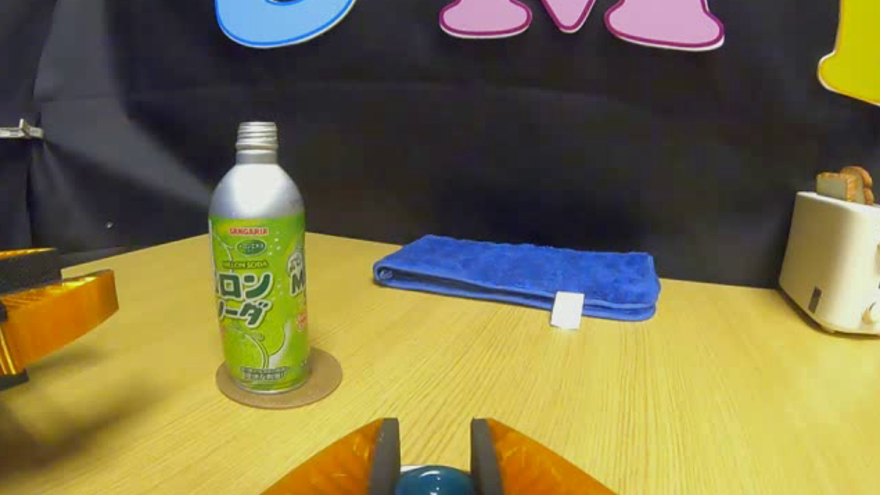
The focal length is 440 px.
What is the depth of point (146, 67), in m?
0.661
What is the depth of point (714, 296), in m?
0.447
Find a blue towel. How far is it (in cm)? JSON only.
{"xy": [513, 273], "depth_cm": 47.0}
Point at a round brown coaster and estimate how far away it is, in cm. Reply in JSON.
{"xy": [322, 366], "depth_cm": 28.8}
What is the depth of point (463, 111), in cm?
52.9
